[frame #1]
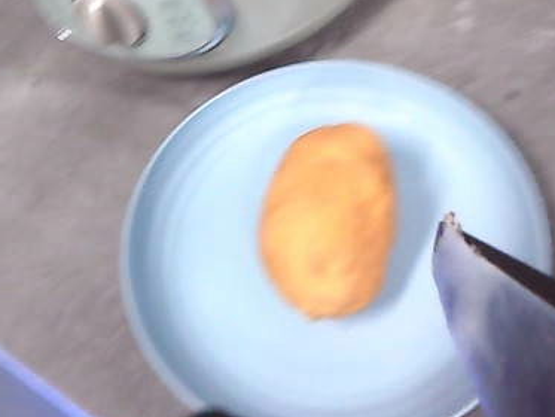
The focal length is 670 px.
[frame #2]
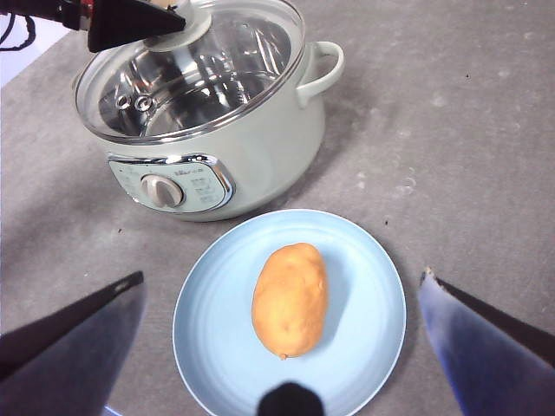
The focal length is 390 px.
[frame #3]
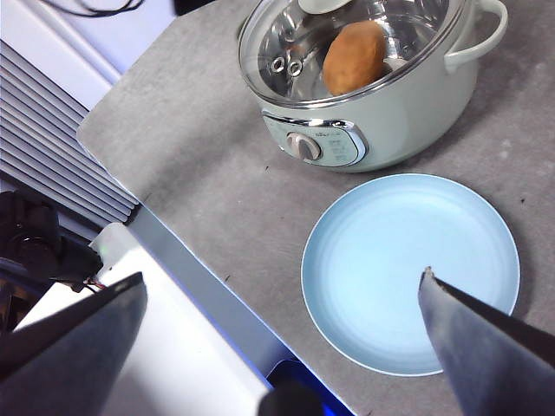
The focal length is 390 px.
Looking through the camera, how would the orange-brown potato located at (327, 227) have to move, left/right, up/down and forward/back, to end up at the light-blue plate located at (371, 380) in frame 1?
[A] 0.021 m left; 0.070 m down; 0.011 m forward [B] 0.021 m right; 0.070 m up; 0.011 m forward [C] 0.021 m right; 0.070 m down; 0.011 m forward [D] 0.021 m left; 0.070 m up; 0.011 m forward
[C] 0.021 m right; 0.070 m down; 0.011 m forward

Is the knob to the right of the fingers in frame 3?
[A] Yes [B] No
[A] Yes

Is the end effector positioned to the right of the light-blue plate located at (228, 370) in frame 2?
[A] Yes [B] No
[A] Yes

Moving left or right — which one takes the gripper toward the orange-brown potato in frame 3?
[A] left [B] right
[B] right

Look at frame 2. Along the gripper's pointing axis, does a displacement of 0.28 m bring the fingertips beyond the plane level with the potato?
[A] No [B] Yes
[B] Yes

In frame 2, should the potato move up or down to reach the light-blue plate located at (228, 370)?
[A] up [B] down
[B] down

